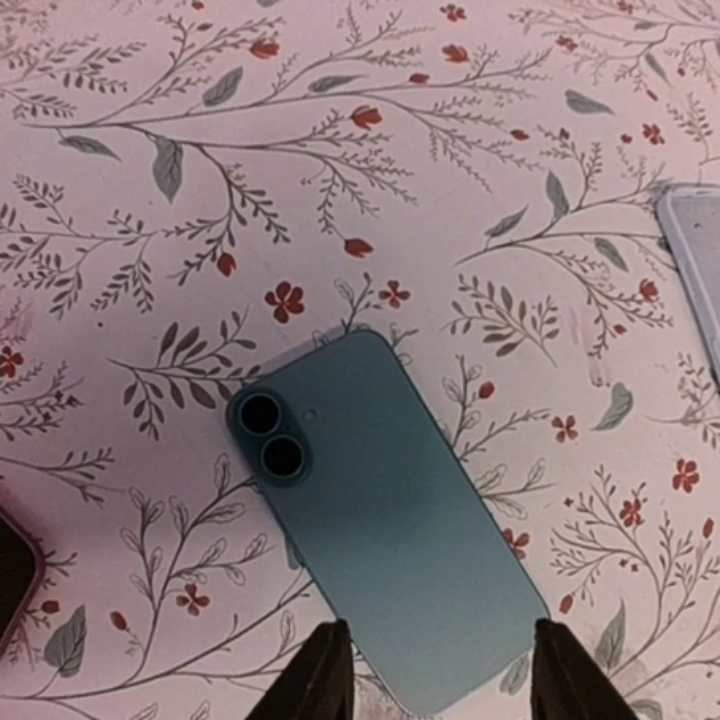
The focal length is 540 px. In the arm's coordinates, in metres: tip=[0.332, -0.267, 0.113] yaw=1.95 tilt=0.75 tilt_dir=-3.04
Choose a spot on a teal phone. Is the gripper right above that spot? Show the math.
Teal phone: at (376, 506)
Going straight down, the gripper lands at: (376, 584)
Error right in the image ≈ 0.000 m
Error up in the image ≈ 0.029 m
Image right, in the arm's axes = (cos(yaw), sin(yaw)) = (cos(1.95), sin(1.95)) = (-0.370, 0.929)
Image up, in the arm's axes = (-sin(yaw), cos(yaw)) = (-0.929, -0.370)
Move = error right × image right + error up × image up = 0.000 × (-0.370, 0.929) + 0.029 × (-0.929, -0.370) = (-0.027, -0.011) m
New position = tip + move = (0.332, -0.267) + (-0.027, -0.011) = (0.305, -0.278) m
Length of the move = √((-0.027)² + (-0.011)²) = 0.029 m
Lined up (within 0.02 m)? 0.029 ≥ 0.02, so no
